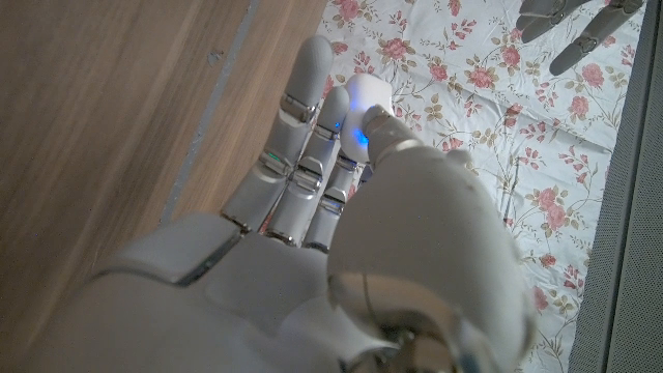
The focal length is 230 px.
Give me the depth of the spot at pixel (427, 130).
60.5 centimeters
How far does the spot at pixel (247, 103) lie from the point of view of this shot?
37.3 centimeters
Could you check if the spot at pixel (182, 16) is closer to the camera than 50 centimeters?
yes
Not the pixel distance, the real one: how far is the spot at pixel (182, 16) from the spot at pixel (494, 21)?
75.8 centimeters
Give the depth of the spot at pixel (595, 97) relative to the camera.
61.9 centimeters
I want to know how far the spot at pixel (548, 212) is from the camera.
59.7 centimeters
